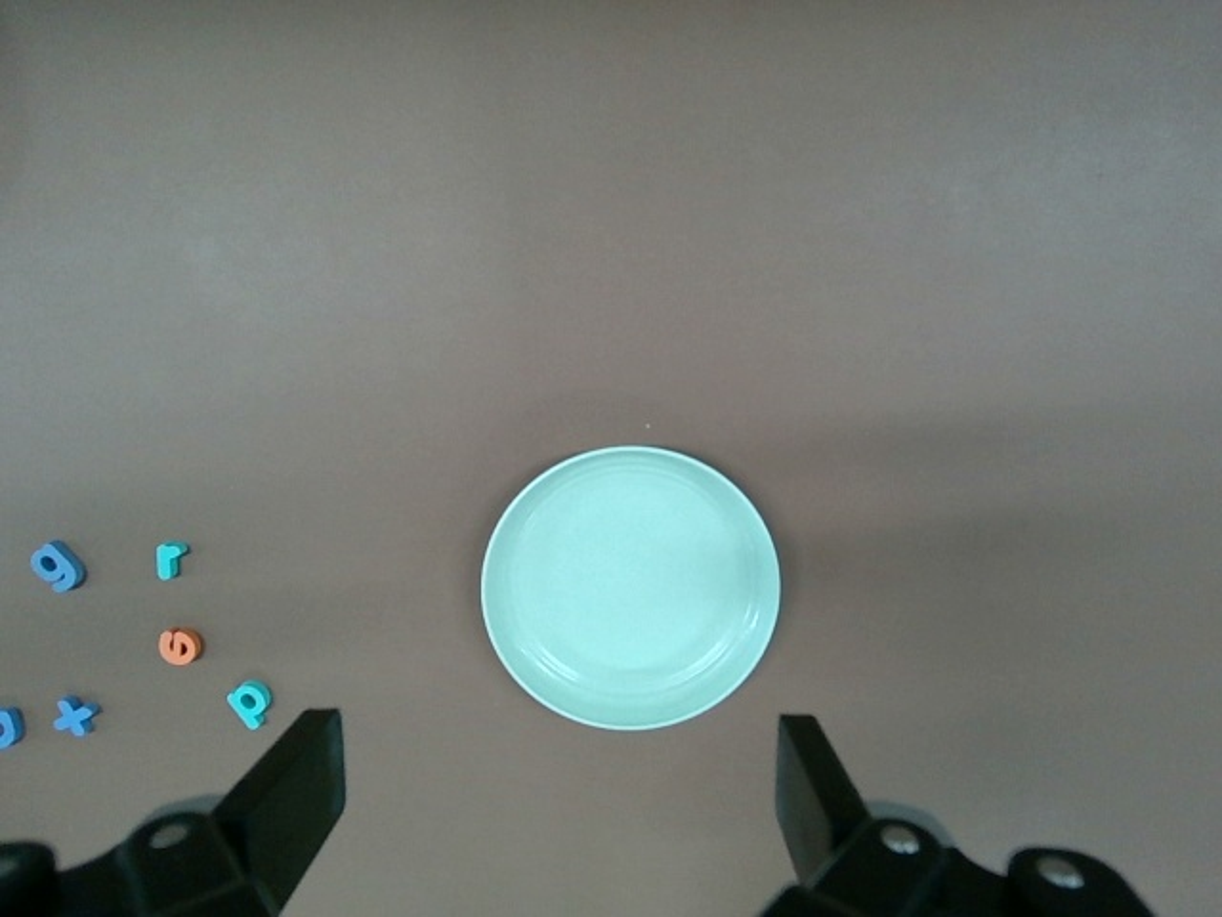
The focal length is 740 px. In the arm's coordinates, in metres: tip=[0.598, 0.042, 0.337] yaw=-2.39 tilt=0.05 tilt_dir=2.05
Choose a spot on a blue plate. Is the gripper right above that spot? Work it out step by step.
Blue plate: pixel (634, 572)
Spot straight below the gripper: (600, 472)
Error right in the image ≈ 0.022 m
Error up in the image ≈ -0.071 m
Image right, in the arm's axes = (cos(yaw), sin(yaw)) = (cos(-2.39), sin(-2.39)) = (-0.731, -0.683)
Image up, in the arm's axes = (-sin(yaw), cos(yaw)) = (0.683, -0.731)
Move = error right × image right + error up × image up = 0.022 × (-0.731, -0.683) + (-0.071) × (0.683, -0.731) = (-0.065, 0.037) m
Target = tip + move = (0.598, 0.042) + (-0.065, 0.037) = (0.533, 0.079) m
Distance to move = √((-0.065)² + 0.037²) = 0.075 m
Lined up (within 0.02 m)? 0.075 ≥ 0.02, so no
